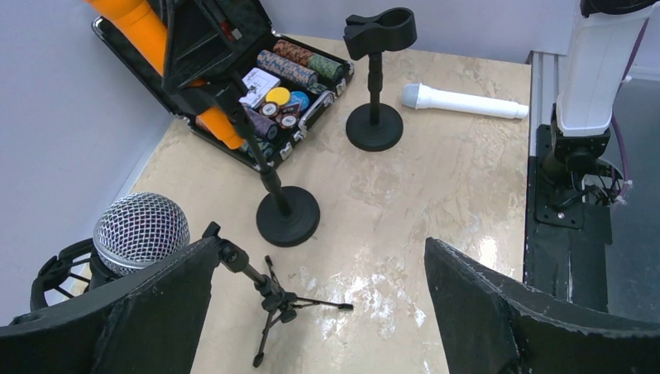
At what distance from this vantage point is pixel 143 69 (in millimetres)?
634

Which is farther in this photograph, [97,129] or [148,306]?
[97,129]

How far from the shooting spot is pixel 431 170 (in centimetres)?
63.5

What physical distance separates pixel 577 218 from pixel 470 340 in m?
0.576

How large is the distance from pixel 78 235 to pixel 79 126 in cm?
19.1

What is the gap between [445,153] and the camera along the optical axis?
25.54 inches

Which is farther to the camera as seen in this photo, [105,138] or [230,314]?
[105,138]

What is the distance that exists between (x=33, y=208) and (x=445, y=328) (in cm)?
66.2

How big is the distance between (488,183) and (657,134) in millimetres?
320

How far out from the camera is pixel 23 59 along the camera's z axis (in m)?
0.509

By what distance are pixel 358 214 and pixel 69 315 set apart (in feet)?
1.787

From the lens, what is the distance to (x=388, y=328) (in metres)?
0.516

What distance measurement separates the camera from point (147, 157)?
71.8 centimetres

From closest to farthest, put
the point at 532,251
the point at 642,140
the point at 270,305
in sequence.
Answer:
the point at 270,305 < the point at 532,251 < the point at 642,140

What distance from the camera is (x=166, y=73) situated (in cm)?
34.4

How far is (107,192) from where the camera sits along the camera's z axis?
2.196 feet

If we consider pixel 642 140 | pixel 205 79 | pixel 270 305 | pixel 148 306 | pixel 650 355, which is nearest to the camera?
pixel 650 355

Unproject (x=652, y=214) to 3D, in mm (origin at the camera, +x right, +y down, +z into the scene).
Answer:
(513, 44, 546)

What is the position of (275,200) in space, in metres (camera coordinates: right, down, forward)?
(-0.084, 0.021, 0.556)

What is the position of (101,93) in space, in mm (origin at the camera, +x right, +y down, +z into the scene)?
(-400, -163, 627)

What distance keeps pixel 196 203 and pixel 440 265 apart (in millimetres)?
596

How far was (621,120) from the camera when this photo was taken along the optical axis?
0.634 m

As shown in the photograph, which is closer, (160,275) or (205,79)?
(160,275)
